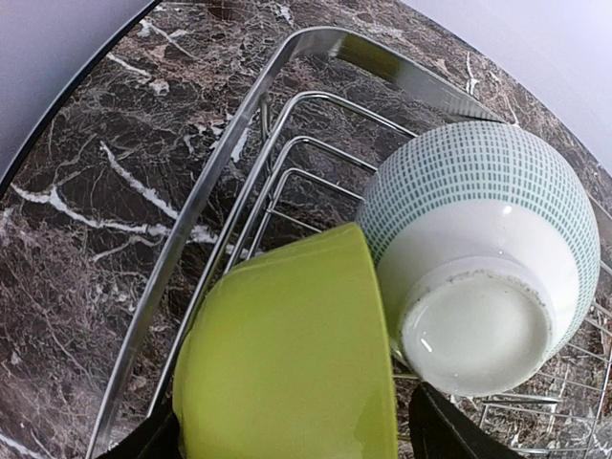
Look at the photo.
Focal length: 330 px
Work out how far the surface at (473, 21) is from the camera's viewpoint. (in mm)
290
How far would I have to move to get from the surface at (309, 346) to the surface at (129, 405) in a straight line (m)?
0.145
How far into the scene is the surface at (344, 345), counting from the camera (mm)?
64
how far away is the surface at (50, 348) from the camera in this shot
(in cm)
14.3
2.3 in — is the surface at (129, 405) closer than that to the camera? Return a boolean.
false
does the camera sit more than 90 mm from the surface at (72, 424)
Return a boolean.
true
